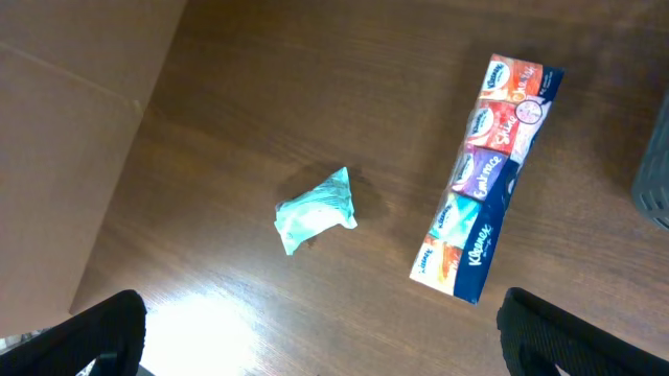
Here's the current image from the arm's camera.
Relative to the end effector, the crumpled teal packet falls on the left.
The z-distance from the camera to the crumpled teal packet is 0.43 meters.
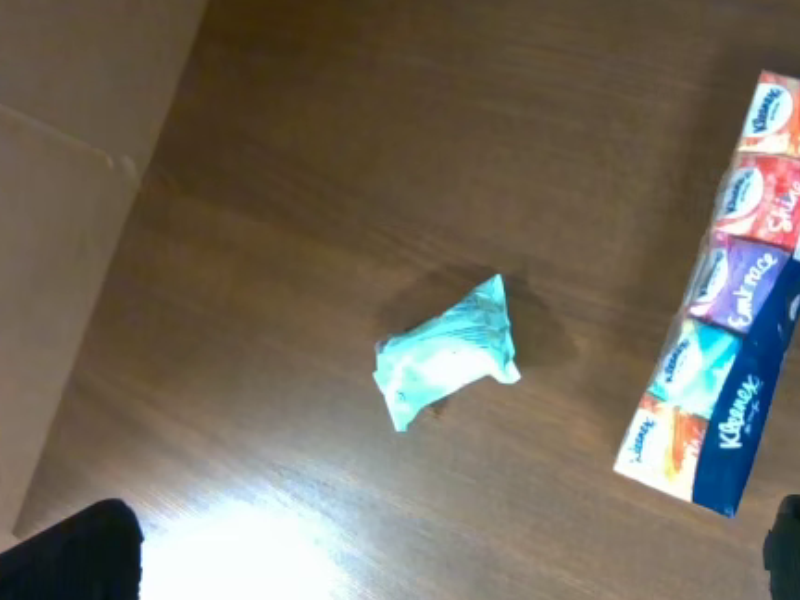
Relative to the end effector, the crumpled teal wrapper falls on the left.
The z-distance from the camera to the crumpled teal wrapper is 0.43 meters.
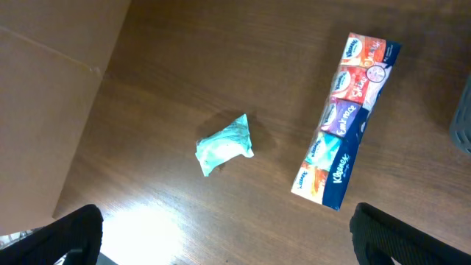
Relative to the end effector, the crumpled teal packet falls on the left.
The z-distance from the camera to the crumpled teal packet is 0.43 meters.
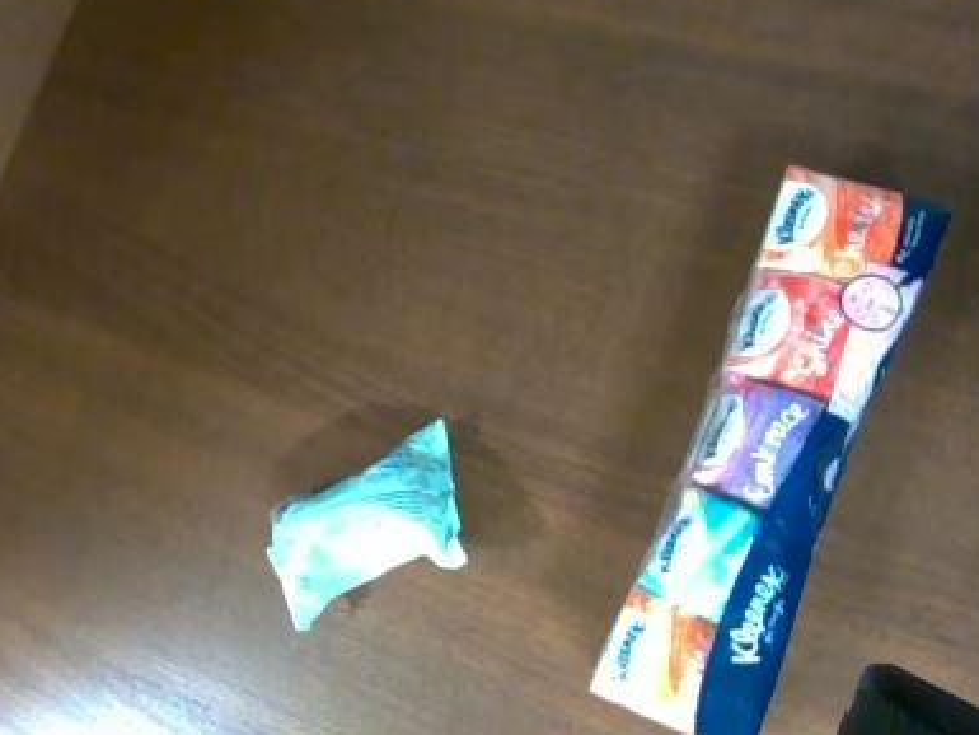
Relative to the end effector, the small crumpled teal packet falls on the left.
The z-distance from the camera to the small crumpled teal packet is 0.43 meters.
